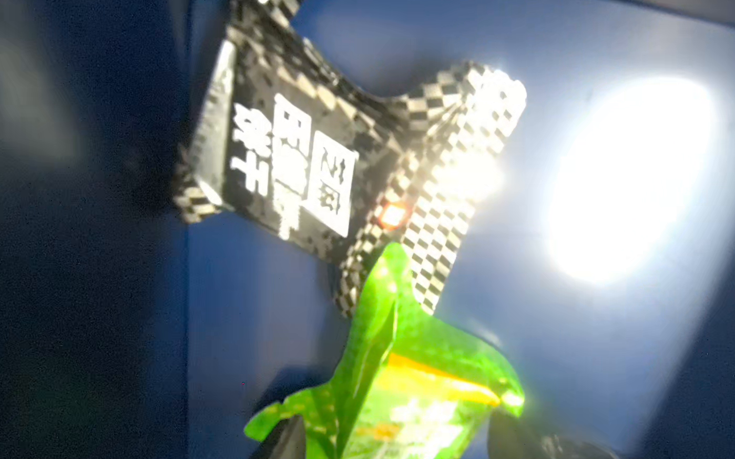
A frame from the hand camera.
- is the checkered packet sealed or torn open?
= It looks sealed, with no tear visible.
- Camera-to-green packet at <394, 411> range, in inches? Leave out the unit.
= 3.6
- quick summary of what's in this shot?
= A green packet sits between the gripper fingers at the bottom, with a black and white checkered packet bearing white Chinese characters beyond it on a blue surface with a bright glare spot.
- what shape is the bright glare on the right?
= It's a slanted, elongated oval.
- Please compute the straight-line distance between the surface at <715, 398> and the green packet at <394, 411>. In inches, please. Leave out the unit.
= 4.2
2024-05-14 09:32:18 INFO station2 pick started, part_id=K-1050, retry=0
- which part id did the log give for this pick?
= K-1050
